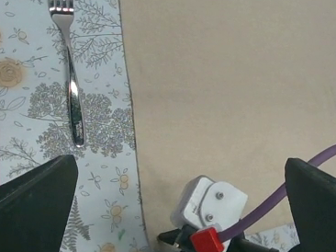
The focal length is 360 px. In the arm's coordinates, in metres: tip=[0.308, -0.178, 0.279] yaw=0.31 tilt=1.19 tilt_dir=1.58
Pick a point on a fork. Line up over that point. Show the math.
Fork: pixel (66, 50)
Going straight down, the gripper lands at: (26, 184)
Error right in the image ≈ 0.026 m
Error up in the image ≈ 0.144 m
Image right, in the arm's axes = (cos(yaw), sin(yaw)) = (cos(0.31), sin(0.31)) = (0.952, 0.305)
Image up, in the arm's axes = (-sin(yaw), cos(yaw)) = (-0.305, 0.952)
Move = error right · image right + error up · image up = 0.026 · (0.952, 0.305) + 0.144 · (-0.305, 0.952) = (-0.019, 0.145) m
Target = tip + move = (0.308, -0.178) + (-0.019, 0.145) = (0.289, -0.033) m
Length of the move = √((-0.019)² + 0.145²) = 0.146 m
Lined up before moving (within 0.02 m)? 0.146 ≥ 0.02, so no
